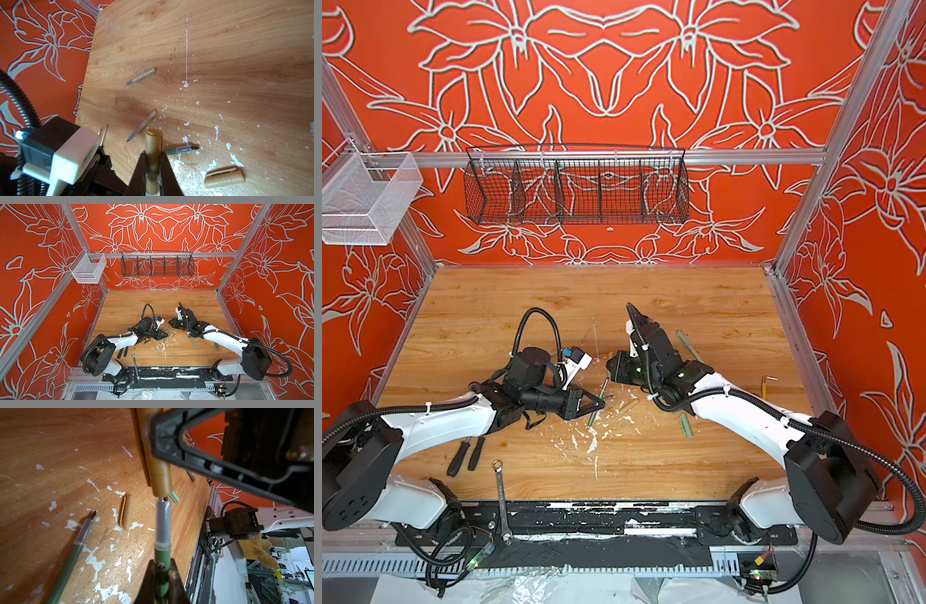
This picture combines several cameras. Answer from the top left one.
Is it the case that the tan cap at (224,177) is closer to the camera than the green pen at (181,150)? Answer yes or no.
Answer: Yes.
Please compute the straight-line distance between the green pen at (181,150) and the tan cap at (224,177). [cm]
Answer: Roughly 7.0 centimeters.
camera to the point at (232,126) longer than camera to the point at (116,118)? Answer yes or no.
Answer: No.
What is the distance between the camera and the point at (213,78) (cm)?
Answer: Roughly 20.4 centimeters.
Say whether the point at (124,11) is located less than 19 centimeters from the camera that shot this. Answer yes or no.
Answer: No.
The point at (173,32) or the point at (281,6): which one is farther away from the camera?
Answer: The point at (173,32).
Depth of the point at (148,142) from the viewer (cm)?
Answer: Roughly 8.5 centimeters.
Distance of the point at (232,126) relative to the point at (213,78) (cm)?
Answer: Roughly 8.2 centimeters.
